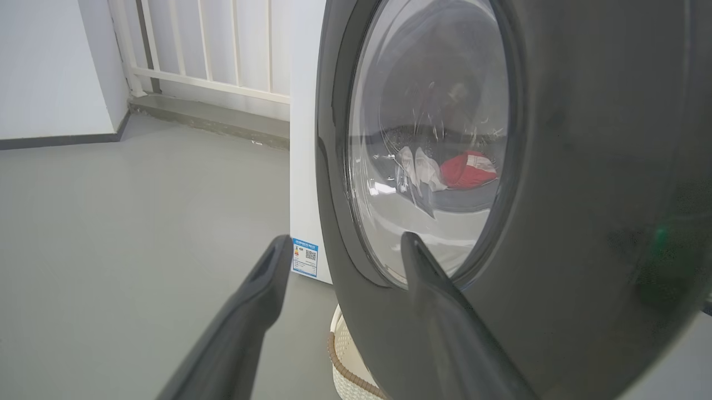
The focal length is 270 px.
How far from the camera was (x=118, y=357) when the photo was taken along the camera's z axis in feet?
1.48

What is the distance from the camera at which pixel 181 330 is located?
1.674 feet

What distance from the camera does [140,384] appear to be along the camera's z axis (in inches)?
16.97

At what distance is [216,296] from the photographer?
574 mm

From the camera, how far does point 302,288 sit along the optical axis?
66.1cm

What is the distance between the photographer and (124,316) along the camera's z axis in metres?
0.50

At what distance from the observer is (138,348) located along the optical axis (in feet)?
1.54

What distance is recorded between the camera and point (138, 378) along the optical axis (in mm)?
436
